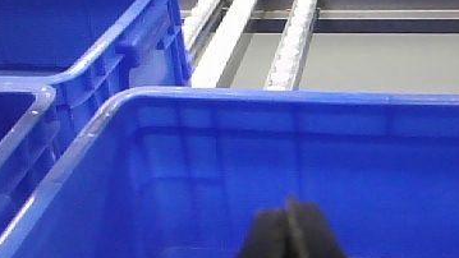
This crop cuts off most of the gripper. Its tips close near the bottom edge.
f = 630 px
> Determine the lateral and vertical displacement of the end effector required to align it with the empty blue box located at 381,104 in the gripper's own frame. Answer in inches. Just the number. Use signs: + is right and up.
(2.8, -4.1)
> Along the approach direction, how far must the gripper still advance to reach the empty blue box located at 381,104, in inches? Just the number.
12.8
